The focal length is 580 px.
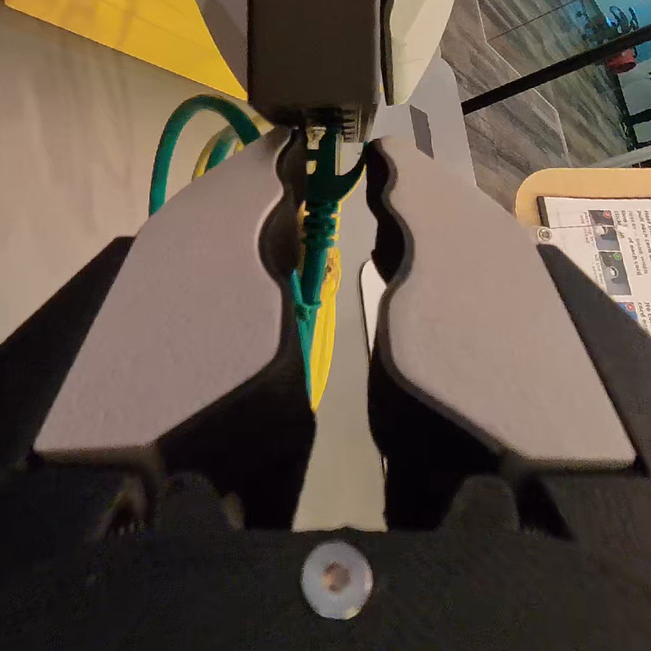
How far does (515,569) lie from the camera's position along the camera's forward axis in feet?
0.19

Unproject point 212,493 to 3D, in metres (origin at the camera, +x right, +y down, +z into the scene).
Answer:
(-0.011, 0.016, 0.065)

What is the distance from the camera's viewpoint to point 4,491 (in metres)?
0.07

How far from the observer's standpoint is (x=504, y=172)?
304.3 centimetres

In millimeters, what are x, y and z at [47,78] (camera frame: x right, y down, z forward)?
(-179, -160, 345)

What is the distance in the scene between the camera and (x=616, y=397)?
2.88 inches

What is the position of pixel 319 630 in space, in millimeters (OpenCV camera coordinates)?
(0, 23, 54)

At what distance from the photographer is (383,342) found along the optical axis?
79 mm

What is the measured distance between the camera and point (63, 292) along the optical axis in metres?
0.08

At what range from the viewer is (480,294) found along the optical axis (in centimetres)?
8.4

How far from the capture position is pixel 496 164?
298.6cm

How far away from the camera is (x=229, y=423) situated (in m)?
0.07
